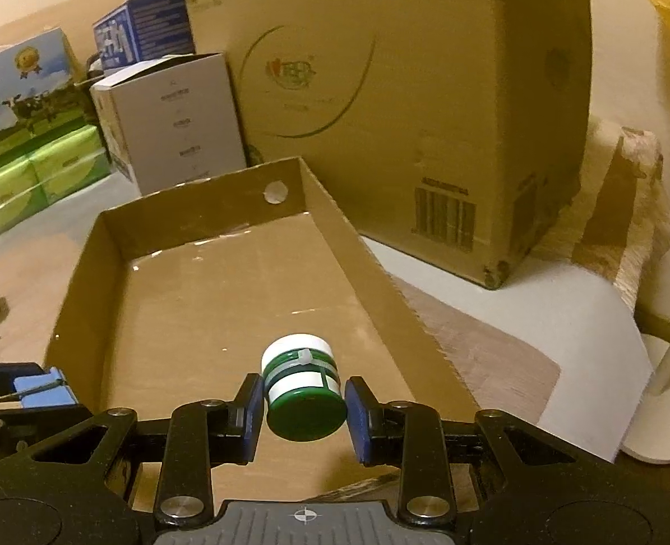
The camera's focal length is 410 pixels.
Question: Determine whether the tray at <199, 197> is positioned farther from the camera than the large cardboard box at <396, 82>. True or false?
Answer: True

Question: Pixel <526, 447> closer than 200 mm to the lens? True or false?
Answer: True

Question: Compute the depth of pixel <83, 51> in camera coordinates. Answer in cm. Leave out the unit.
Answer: 137.7

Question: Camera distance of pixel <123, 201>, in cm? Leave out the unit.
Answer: 54.5

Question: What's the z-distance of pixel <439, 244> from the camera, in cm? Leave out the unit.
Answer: 33.0

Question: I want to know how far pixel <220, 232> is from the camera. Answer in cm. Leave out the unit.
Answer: 41.8

